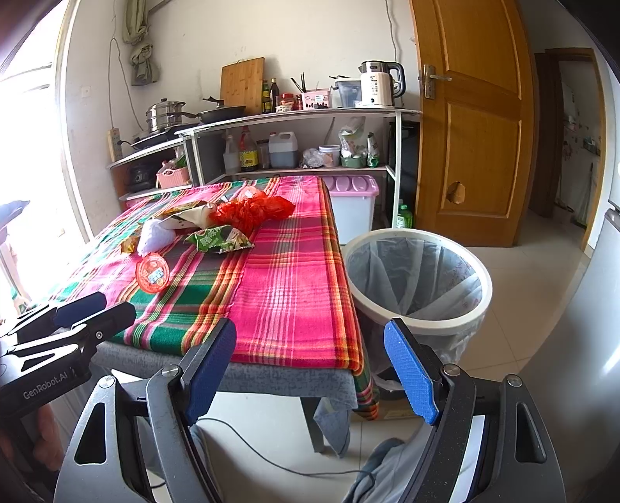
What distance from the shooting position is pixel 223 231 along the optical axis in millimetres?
304

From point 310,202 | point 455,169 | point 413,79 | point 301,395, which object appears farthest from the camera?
point 413,79

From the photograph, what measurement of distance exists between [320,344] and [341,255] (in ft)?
0.467

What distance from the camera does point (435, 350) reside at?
25.1 cm

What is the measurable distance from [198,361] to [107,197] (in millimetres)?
1716

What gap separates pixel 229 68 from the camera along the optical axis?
3.810 ft

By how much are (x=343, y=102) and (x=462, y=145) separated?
64.3 centimetres

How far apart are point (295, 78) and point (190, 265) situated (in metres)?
1.197

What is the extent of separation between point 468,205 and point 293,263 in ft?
4.055

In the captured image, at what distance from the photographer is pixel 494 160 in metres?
0.940

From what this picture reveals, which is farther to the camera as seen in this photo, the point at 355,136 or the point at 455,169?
the point at 355,136

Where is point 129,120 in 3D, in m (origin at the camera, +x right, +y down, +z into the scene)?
(-1.285, -0.961, 1.155)

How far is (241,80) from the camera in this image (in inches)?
46.42

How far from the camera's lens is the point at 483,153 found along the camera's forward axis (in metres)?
0.936

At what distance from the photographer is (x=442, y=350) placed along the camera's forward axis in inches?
9.92

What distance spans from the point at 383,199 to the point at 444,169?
0.513m

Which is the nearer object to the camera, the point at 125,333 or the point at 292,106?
the point at 125,333

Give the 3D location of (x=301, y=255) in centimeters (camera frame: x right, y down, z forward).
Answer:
(-1.0, 0.5, 29.3)

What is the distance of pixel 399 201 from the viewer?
3.617ft

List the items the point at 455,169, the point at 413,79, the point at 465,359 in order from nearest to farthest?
the point at 465,359
the point at 455,169
the point at 413,79

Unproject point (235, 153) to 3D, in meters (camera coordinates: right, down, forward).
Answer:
(-0.445, -0.595, 1.318)

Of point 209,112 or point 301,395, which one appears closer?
point 301,395

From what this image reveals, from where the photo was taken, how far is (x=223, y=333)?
0.325ft
